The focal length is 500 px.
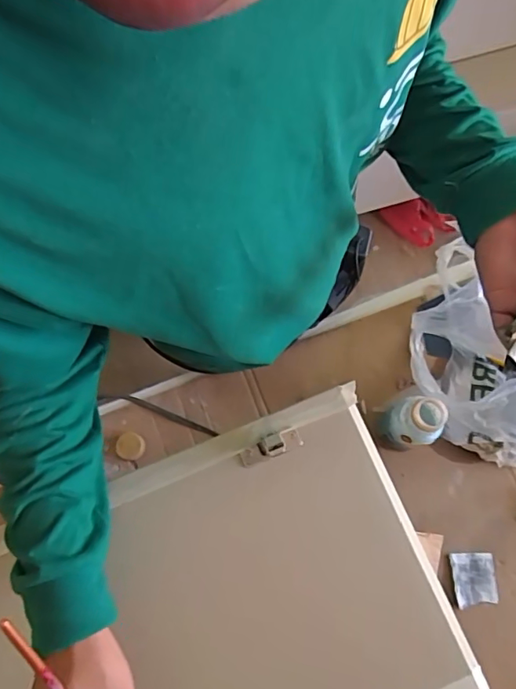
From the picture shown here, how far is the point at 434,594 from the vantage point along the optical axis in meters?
0.461

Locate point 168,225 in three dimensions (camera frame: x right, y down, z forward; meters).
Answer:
(-0.051, -0.067, 0.282)

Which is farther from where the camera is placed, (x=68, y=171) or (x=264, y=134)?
(x=264, y=134)

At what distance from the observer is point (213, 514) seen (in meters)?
0.508

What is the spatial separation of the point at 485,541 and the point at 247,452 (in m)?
0.405

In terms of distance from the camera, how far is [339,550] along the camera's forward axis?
48.0cm

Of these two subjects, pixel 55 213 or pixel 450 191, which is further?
pixel 450 191

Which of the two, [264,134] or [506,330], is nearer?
[264,134]

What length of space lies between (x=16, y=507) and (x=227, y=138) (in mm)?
323

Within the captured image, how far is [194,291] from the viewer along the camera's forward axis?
14.20 inches

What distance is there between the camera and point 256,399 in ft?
2.463

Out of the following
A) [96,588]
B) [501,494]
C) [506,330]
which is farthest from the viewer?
[501,494]

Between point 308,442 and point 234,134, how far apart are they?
0.341 metres

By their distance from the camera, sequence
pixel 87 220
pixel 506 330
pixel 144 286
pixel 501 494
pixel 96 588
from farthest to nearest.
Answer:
pixel 501 494 → pixel 506 330 → pixel 96 588 → pixel 144 286 → pixel 87 220

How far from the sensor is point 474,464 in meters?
0.711

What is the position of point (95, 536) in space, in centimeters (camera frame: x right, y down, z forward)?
(-13.6, 16.1, 41.7)

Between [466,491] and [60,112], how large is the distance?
2.266 feet

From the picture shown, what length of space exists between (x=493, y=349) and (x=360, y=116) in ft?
1.436

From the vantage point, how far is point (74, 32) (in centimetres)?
19.3

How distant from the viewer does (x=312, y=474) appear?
510 millimetres

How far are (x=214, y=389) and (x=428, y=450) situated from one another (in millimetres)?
325

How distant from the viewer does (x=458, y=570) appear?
670 mm

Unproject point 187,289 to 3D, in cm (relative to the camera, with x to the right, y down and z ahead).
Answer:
(-5.1, -3.9, 35.4)
